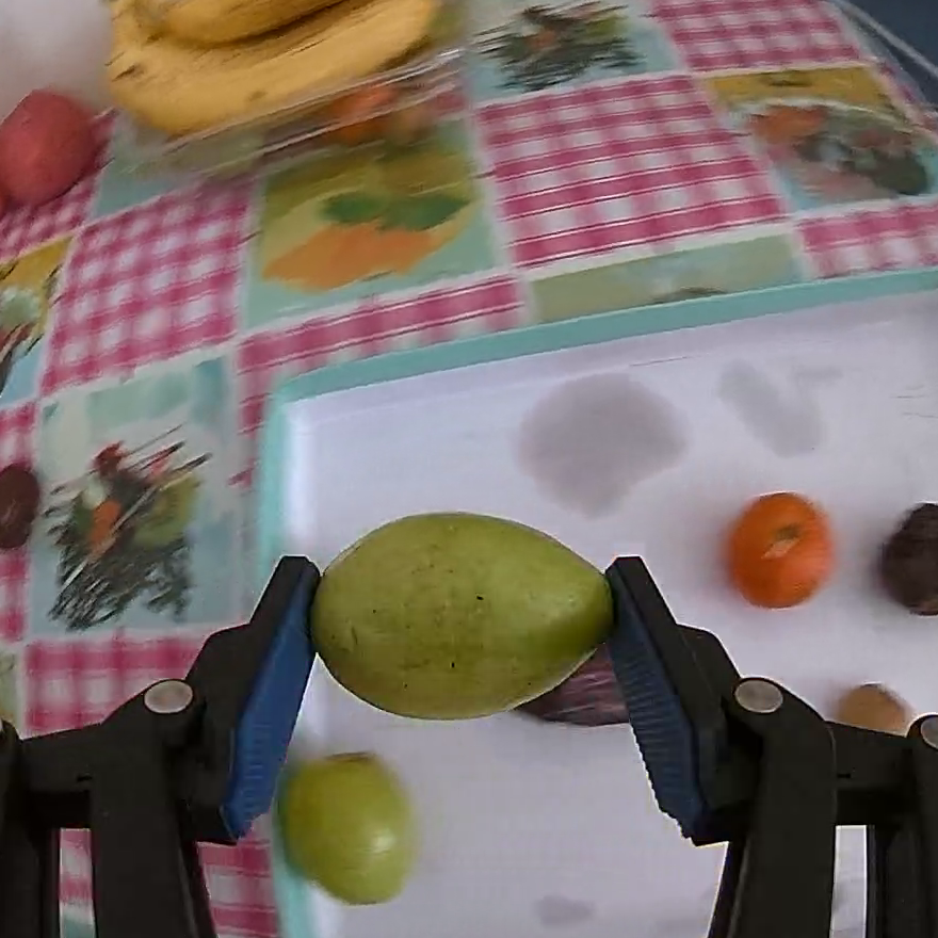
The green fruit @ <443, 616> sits 94 mm from the camera.
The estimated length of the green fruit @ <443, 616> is 48 mm.
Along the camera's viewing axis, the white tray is 152 mm out.
